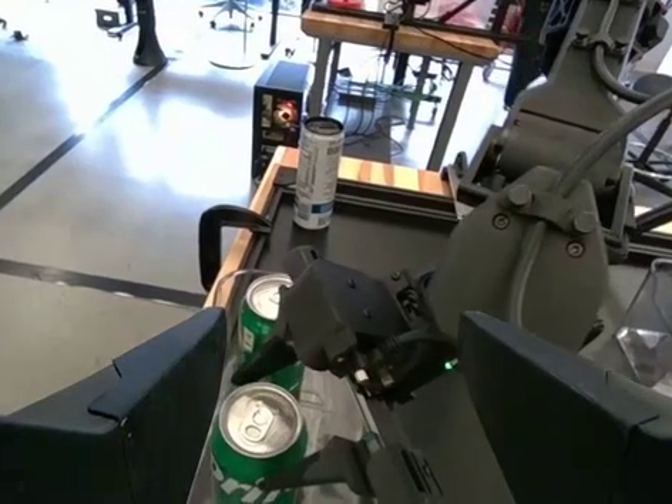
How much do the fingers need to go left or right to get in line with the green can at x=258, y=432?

left: 3.9 cm

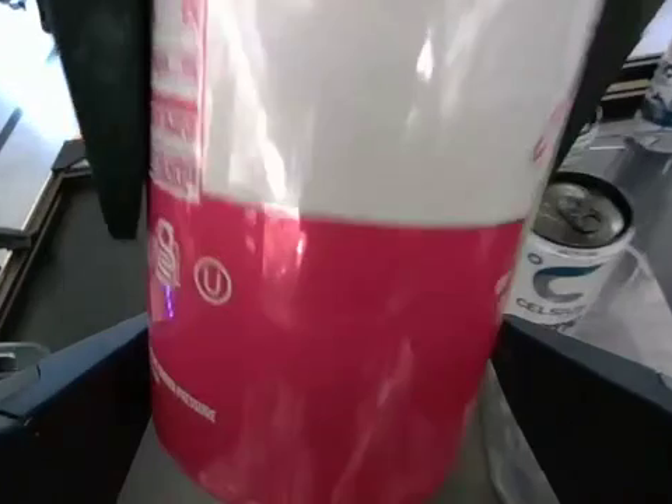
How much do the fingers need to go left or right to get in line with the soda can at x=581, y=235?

right: 13.2 cm

